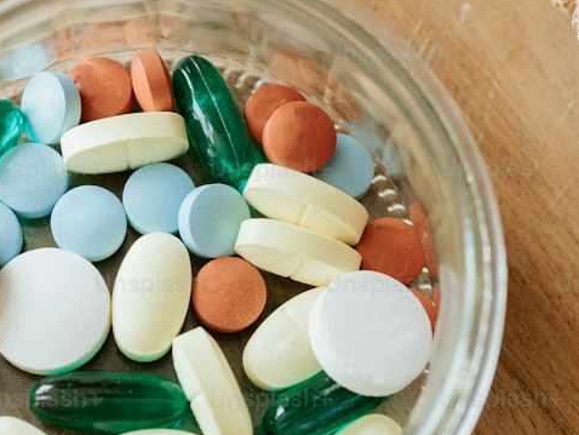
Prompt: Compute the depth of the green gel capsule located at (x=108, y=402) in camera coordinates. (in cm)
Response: 26.8 cm

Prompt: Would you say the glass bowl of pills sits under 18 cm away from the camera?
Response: No

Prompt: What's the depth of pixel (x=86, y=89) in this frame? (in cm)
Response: 28.6 cm

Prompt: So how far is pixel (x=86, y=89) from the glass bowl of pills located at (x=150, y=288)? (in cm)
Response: 3.4 cm

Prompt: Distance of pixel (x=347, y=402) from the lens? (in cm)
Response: 27.4 cm

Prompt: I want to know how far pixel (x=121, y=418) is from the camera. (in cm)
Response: 26.9 cm

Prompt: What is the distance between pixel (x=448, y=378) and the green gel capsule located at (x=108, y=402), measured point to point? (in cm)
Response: 4.8 cm

